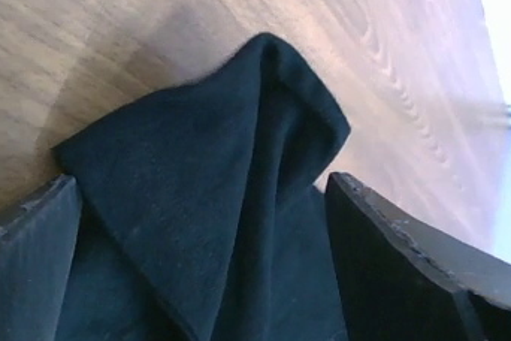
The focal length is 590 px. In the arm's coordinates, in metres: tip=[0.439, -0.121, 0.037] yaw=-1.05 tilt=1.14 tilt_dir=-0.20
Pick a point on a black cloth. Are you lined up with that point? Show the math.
Black cloth: pixel (209, 323)
Going straight down, the gripper lands at: (156, 171)
Gap right in the image ≈ 0.009 m
Gap up in the image ≈ -0.046 m
Image right, in the arm's axes = (cos(yaw), sin(yaw)) = (cos(-1.05), sin(-1.05)) = (0.498, -0.867)
Image up, in the arm's axes = (-sin(yaw), cos(yaw)) = (0.867, 0.498)
Move = gap right × image right + gap up × image up = 0.009 × (0.498, -0.867) + (-0.046) × (0.867, 0.498) = (-0.035, -0.031) m
Target = tip + move = (0.439, -0.121) + (-0.035, -0.031) = (0.404, -0.152) m
Length of the move = √((-0.035)² + (-0.031)²) = 0.047 m
Lined up (within 0.02 m)? 0.047 ≥ 0.02, so no
